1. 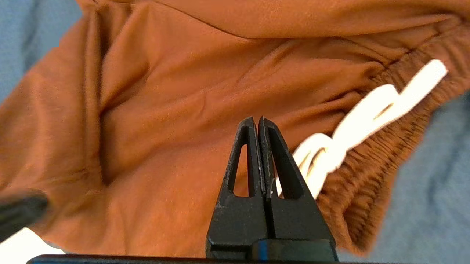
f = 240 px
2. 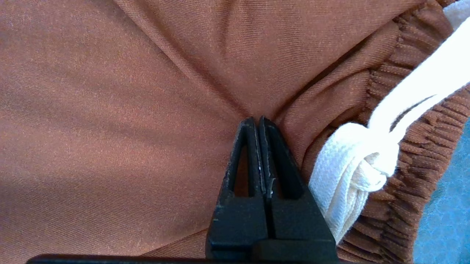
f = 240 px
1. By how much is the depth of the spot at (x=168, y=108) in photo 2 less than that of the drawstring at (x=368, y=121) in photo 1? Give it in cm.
5.8
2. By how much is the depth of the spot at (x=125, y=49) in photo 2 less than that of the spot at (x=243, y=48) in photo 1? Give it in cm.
8.8
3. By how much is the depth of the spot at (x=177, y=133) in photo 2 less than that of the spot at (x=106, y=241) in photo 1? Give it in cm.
8.9
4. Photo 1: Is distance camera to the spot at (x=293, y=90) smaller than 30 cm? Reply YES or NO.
YES
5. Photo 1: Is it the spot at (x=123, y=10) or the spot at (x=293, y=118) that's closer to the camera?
spot at (x=293, y=118)
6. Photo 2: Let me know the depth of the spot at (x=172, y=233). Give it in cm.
13.3
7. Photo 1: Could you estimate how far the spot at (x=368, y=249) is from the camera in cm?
17.1
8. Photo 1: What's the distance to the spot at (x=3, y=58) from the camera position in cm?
29.5
